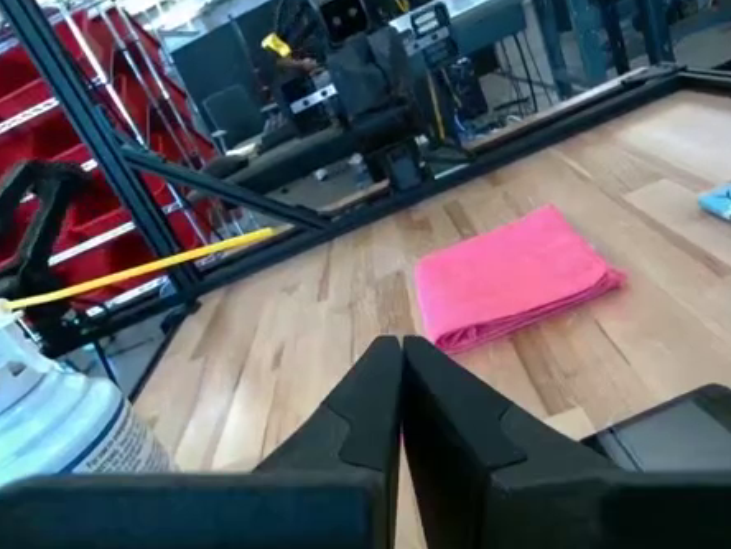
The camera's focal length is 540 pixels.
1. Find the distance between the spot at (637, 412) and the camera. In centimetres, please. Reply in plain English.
From where the picture was taken, the spot at (637, 412) is about 29.4 cm away.
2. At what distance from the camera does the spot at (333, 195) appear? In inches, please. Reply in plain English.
The distance between the lens and the spot at (333, 195) is 34.6 in.
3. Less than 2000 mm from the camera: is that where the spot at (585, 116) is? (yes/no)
yes
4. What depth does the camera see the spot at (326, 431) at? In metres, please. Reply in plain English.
The camera sees the spot at (326, 431) at a depth of 0.066 m.
